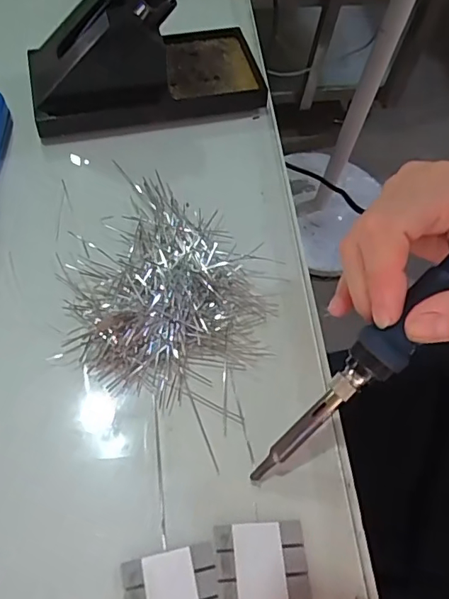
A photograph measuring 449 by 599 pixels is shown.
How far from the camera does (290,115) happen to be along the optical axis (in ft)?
4.534

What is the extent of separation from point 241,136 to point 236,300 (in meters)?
0.131

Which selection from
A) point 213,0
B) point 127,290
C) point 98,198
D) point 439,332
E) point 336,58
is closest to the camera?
point 439,332

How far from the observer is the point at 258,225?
31.1 centimetres

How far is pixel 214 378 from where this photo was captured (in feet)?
0.873

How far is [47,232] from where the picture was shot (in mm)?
300

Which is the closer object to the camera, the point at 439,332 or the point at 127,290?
the point at 439,332

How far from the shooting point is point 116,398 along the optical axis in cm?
25.7

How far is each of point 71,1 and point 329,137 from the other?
1.183 metres

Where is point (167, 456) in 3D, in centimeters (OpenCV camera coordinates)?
(-2.8, 7.5, 25.0)

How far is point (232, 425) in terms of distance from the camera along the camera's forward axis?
25.9cm

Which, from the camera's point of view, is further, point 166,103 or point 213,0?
point 213,0

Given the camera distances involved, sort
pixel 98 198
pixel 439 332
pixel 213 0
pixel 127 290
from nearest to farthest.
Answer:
pixel 439 332 < pixel 127 290 < pixel 98 198 < pixel 213 0

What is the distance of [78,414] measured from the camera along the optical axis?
25.4 cm

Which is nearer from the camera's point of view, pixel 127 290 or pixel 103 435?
pixel 103 435

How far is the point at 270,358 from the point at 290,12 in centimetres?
113.4

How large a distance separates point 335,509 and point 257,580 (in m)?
0.048

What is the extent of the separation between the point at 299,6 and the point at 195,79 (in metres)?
0.949

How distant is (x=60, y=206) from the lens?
308 millimetres

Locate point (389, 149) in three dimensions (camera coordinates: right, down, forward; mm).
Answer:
(556, -509, 1724)

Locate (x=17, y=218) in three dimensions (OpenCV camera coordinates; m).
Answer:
(-0.127, -0.049, 0.303)

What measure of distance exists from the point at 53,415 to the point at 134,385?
0.136ft

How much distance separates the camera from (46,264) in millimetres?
289
